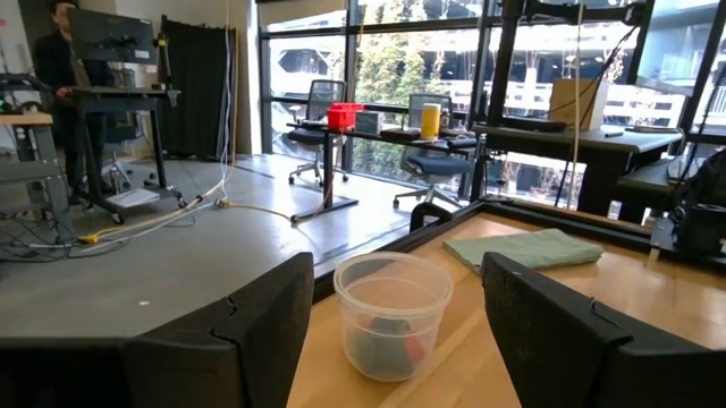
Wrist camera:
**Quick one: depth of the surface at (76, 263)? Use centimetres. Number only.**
215.5

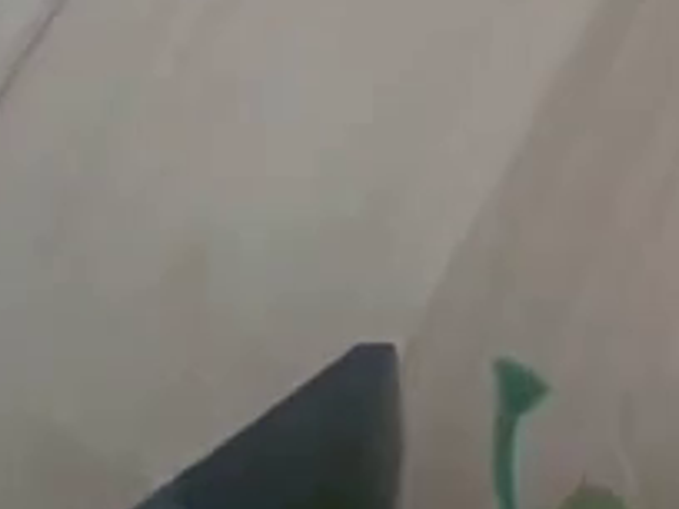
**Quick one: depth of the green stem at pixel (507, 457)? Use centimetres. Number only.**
12.4

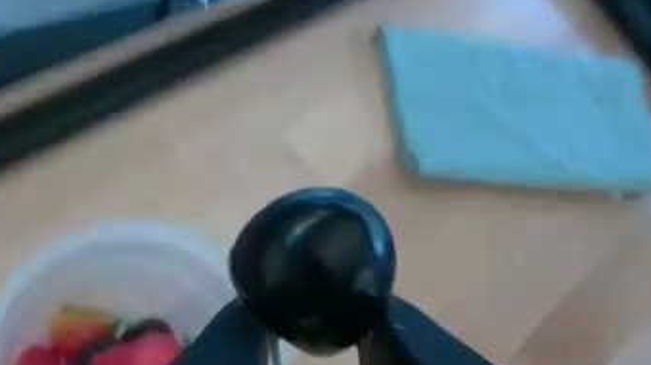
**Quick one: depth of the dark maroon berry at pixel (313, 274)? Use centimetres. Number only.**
9.3

